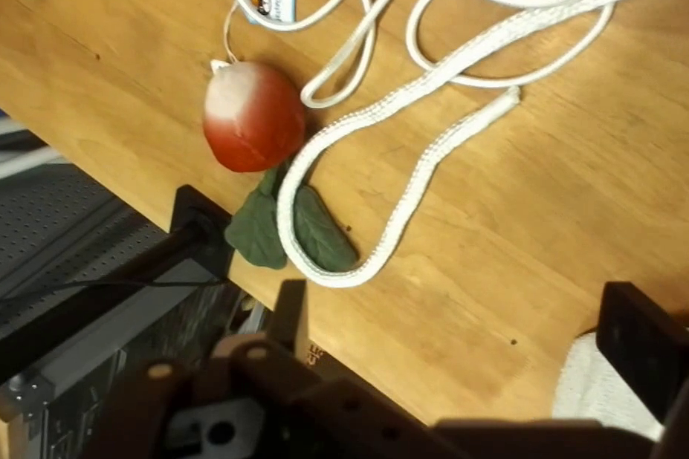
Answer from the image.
A grasp on the red radish at column 260, row 120 requires a jaw opening of about 74 millimeters.
In camera coordinates, the red radish at column 260, row 120 has a depth of 377 millimeters.
